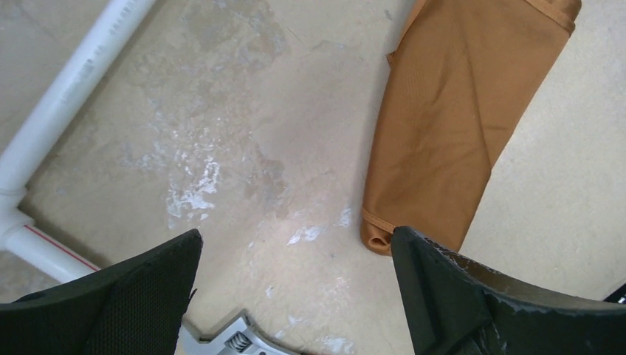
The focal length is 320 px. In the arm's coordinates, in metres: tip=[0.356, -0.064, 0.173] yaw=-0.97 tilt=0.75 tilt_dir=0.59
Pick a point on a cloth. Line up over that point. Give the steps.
Cloth: at (472, 59)
Where the gripper would land: (307, 193)
Offset right in the picture ≈ 0.146 m
Offset up in the picture ≈ 0.122 m
Picture right, in the arm's axes = (cos(yaw), sin(yaw)) = (cos(-0.97), sin(-0.97)) = (0.565, -0.825)
Picture up, in the arm's axes = (-sin(yaw), cos(yaw)) = (0.825, 0.565)
Move = offset right × picture right + offset up × picture up = 0.146 × (0.565, -0.825) + 0.122 × (0.825, 0.565) = (0.183, -0.052) m
New position = tip + move = (0.356, -0.064) + (0.183, -0.052) = (0.539, -0.116) m
Length of the move = √(0.183² + (-0.052)²) = 0.190 m
Lined up to begin with (within 0.02 m)? 0.190 ≥ 0.02, so no
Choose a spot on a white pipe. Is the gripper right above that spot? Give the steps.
White pipe: at (66, 95)
Where the gripper would land: (307, 193)
Offset right in the picture ≈ -0.201 m
Offset up in the picture ≈ 0.085 m
Picture right, in the arm's axes = (cos(yaw), sin(yaw)) = (cos(-0.97), sin(-0.97)) = (0.565, -0.825)
Picture up, in the arm's axes = (-sin(yaw), cos(yaw)) = (0.825, 0.565)
Move = offset right × picture right + offset up × picture up = -0.201 × (0.565, -0.825) + 0.085 × (0.825, 0.565) = (-0.043, 0.214) m
New position = tip + move = (0.356, -0.064) + (-0.043, 0.214) = (0.313, 0.150) m
Length of the move = √((-0.043)² + 0.214²) = 0.218 m
Lined up (within 0.02 m)? 0.218 ≥ 0.02, so no
